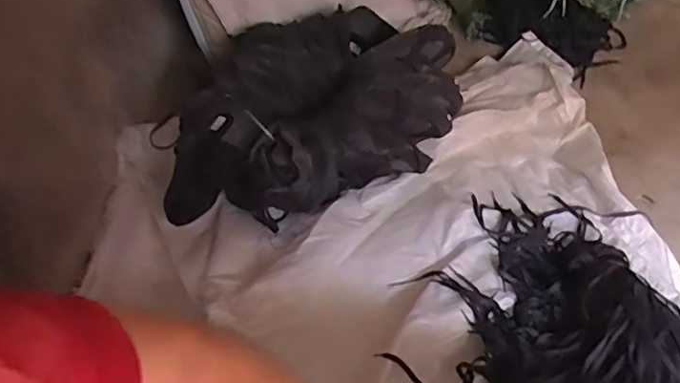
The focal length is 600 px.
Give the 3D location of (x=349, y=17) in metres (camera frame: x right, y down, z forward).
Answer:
(0.021, -0.381, 1.307)

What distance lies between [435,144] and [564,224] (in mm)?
292

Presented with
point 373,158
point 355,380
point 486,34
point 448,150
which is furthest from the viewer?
point 486,34

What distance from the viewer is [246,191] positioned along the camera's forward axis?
3.573 ft

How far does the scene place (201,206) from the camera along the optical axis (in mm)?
1036

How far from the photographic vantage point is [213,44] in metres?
1.50

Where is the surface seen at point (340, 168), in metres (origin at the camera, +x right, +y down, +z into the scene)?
(0.002, -0.041, 1.074)

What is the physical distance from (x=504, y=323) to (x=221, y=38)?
38.22 inches

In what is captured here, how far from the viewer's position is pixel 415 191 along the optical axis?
1.14m

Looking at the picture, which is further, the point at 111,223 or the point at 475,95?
the point at 475,95

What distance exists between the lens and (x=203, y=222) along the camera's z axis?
3.555 ft

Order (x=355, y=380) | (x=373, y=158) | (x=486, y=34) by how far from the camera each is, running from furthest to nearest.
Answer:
1. (x=486, y=34)
2. (x=373, y=158)
3. (x=355, y=380)

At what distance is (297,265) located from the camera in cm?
93.9

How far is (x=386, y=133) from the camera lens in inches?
43.59

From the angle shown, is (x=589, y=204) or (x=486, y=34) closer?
(x=589, y=204)

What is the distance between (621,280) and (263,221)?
58.1cm

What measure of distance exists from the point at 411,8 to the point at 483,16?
24.0cm

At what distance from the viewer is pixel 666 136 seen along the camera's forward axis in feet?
3.88

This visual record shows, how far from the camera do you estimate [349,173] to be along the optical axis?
1.09 m

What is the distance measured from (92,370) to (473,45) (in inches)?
55.15

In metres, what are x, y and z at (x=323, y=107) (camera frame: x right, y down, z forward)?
(-0.031, -0.163, 1.157)

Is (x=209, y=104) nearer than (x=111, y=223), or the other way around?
(x=209, y=104)

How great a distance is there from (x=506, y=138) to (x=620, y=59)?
0.41m
